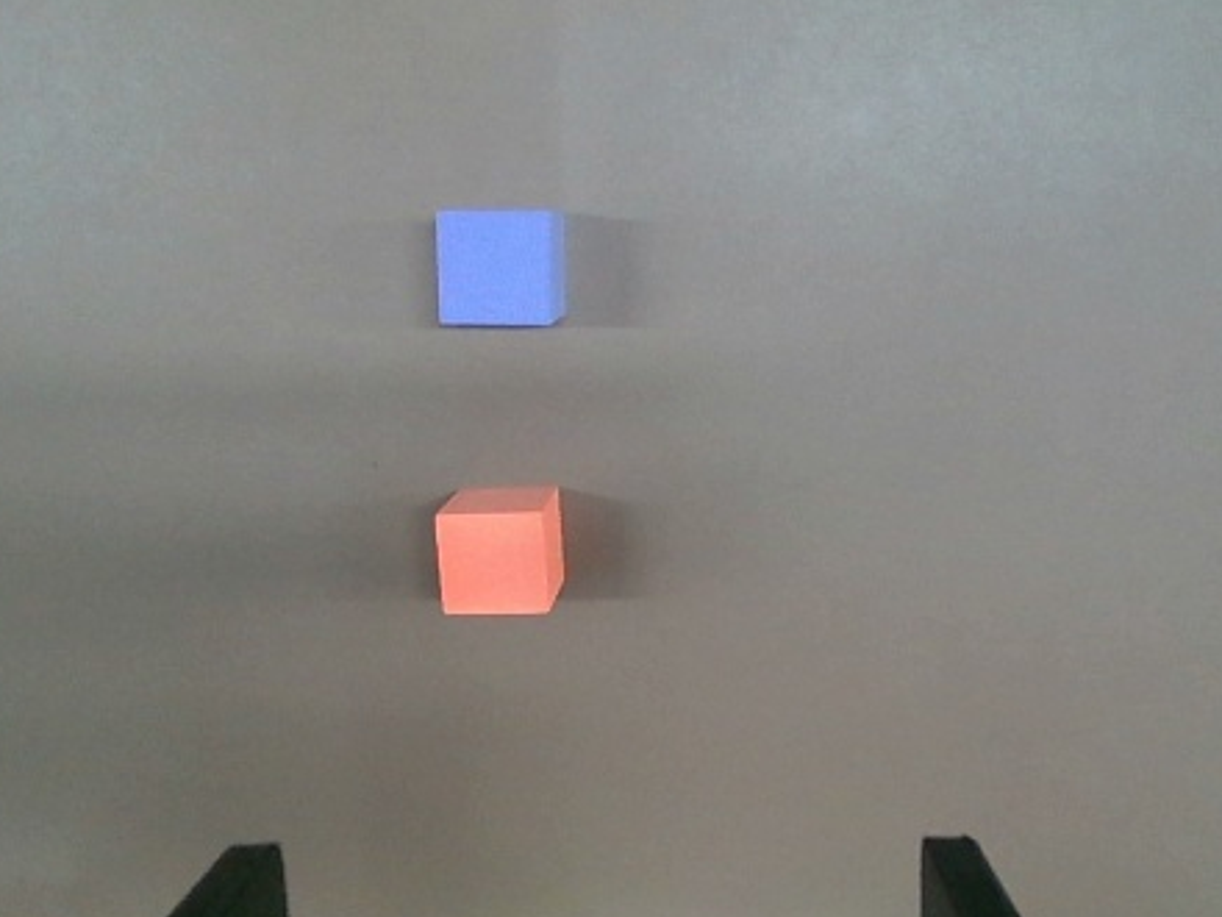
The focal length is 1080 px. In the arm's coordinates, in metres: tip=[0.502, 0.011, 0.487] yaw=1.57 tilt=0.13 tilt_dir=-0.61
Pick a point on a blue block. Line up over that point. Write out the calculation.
Blue block: pixel (498, 259)
Where the gripper would land: (710, 385)
Offset right in the picture ≈ -0.110 m
Offset up in the picture ≈ 0.077 m
Picture right, in the arm's axes = (cos(yaw), sin(yaw)) = (cos(1.57), sin(1.57)) = (0.001, 1.000)
Picture up, in the arm's axes = (-sin(yaw), cos(yaw)) = (-1.000, 0.001)
Move = offset right * picture right + offset up * picture up = -0.110 * (0.001, 1.000) + 0.077 * (-1.000, 0.001) = (-0.077, -0.110) m
Target = tip + move = (0.502, 0.011) + (-0.077, -0.110) = (0.425, -0.099) m
Length of the move = sqrt((-0.077)^2 + (-0.110)^2) = 0.134 m
Lined up already (within 0.02 m)? 0.134 >= 0.02, so no
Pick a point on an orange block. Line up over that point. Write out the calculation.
Orange block: pixel (498, 537)
Where the gripper would land: (710, 385)
Offset right in the picture ≈ -0.118 m
Offset up in the picture ≈ -0.076 m
Picture right, in the arm's axes = (cos(yaw), sin(yaw)) = (cos(1.57), sin(1.57)) = (0.001, 1.000)
Picture up, in the arm's axes = (-sin(yaw), cos(yaw)) = (-1.000, 0.001)
Move = offset right * picture right + offset up * picture up = -0.118 * (0.001, 1.000) + (-0.076) * (-1.000, 0.001) = (0.076, -0.118) m
Target = tip + move = (0.502, 0.011) + (0.076, -0.118) = (0.578, -0.107) m
Length of the move = sqrt(0.076^2 + (-0.118)^2) = 0.140 m
Lined up already (within 0.02 m)? 0.140 >= 0.02, so no
